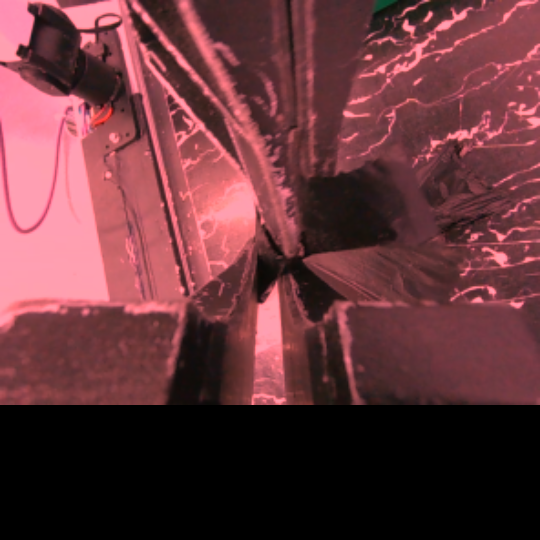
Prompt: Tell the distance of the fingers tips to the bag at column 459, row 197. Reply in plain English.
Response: 24 cm in a straight line.

